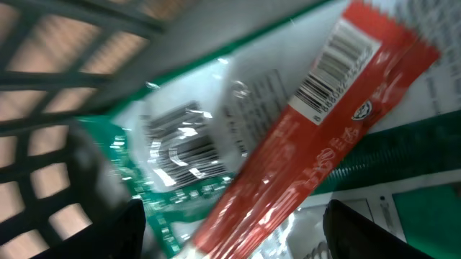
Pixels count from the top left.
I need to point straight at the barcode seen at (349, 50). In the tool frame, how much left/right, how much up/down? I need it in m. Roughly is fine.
You'd move 0.04 m to the right and 0.06 m up.
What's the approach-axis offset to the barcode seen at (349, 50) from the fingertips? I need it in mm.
Something like 12 mm.
